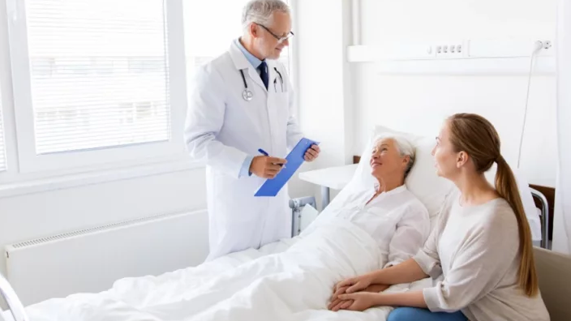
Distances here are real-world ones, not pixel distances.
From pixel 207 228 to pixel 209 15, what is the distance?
3.96 feet

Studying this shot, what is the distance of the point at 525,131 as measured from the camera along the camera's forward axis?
2749 mm

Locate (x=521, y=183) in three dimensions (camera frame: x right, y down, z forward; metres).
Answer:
(0.94, 0.09, 2.47)

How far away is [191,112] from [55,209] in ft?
2.98

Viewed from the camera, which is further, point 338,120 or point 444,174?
point 338,120

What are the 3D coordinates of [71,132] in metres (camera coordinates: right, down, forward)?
(-1.06, -0.14, 3.22)

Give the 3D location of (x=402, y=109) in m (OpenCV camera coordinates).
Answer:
(0.63, -0.28, 3.40)

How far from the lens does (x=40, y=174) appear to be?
3.13 metres

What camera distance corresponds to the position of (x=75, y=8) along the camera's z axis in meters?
3.15

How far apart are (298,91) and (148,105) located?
3.33 feet

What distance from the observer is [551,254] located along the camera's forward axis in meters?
2.21

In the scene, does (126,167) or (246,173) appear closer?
(246,173)

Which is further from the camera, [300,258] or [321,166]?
[321,166]

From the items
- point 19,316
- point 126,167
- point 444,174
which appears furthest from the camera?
point 126,167

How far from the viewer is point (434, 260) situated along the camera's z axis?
7.29 feet

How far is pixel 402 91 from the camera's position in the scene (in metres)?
3.38

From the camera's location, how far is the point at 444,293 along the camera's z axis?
1943 mm

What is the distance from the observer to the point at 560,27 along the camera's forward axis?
2.21 m

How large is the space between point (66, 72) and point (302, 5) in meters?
1.51

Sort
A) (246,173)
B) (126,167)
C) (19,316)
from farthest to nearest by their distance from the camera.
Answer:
(126,167), (246,173), (19,316)

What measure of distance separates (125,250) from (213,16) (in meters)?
1.40

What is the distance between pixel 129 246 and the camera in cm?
322

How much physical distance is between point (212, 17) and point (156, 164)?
89cm
